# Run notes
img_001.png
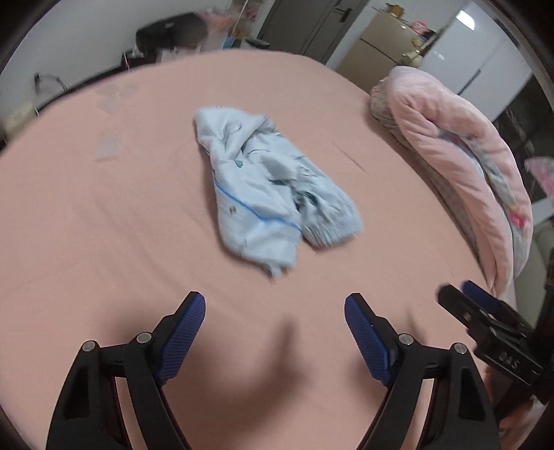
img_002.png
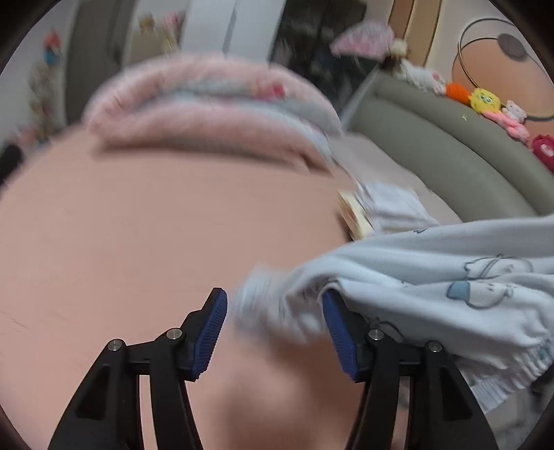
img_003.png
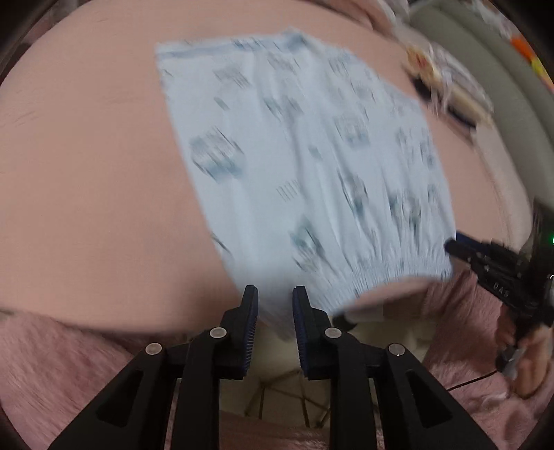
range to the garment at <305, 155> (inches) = 7.3
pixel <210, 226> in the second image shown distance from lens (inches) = 18.1
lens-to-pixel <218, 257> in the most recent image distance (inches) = 6.0
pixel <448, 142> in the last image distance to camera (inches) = 12.7
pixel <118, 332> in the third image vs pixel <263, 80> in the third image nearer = pixel <118, 332> in the third image
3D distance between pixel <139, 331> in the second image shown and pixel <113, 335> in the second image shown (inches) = 1.9
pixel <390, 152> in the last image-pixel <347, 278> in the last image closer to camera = pixel <347, 278> in the last image
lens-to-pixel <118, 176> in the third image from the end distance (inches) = 7.1
